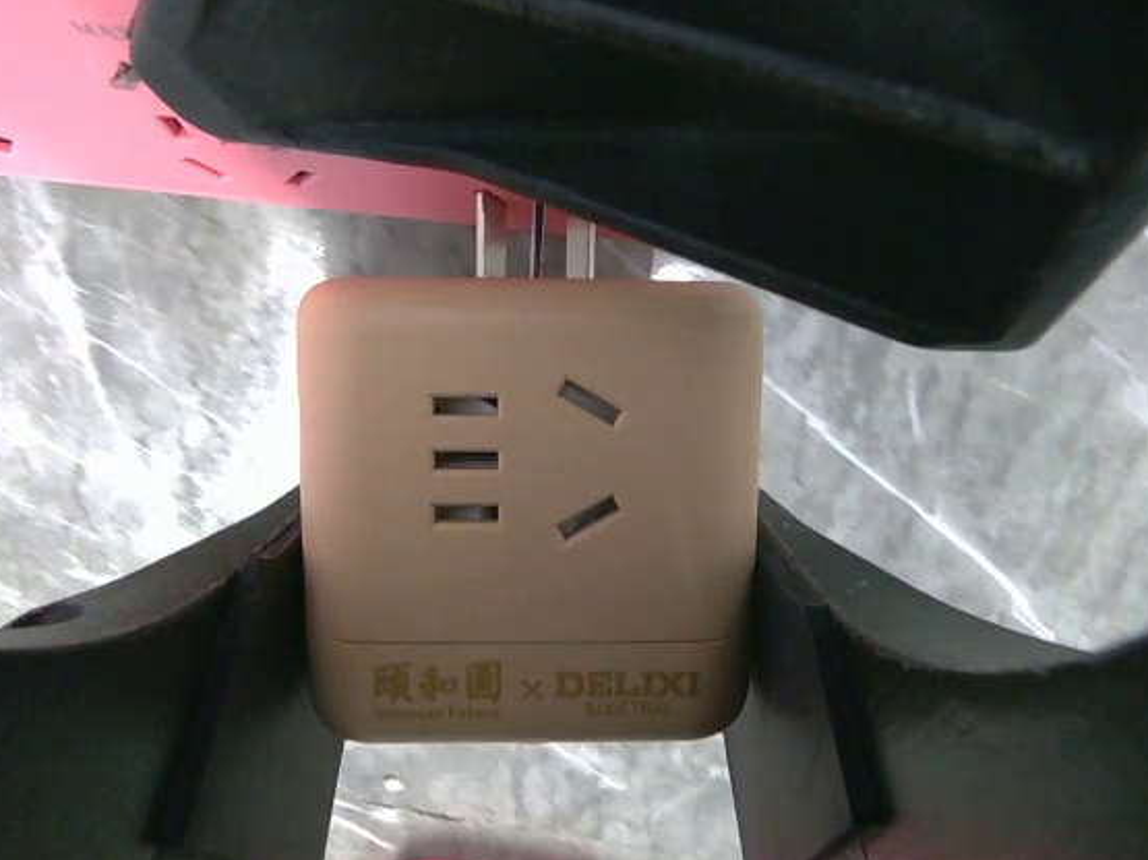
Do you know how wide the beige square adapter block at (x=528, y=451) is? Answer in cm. 5.5 centimeters
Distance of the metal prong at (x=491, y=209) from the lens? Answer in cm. 11.8 centimeters
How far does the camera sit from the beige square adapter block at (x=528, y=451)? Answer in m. 0.096 meters
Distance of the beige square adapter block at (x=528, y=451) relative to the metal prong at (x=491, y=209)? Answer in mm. 40 millimeters
